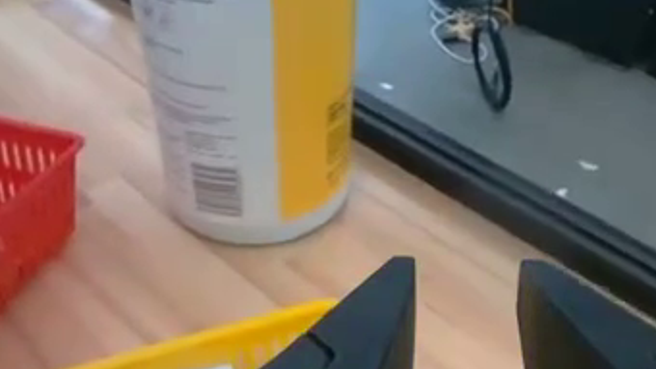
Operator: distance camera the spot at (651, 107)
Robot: 204.4 cm
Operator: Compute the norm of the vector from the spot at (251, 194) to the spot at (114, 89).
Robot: 20.2 cm
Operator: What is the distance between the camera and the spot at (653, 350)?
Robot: 6.7 cm
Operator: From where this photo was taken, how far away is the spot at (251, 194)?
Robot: 32.6 cm
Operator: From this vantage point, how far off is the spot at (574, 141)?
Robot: 187.8 cm
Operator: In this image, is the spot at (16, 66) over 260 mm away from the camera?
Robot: Yes
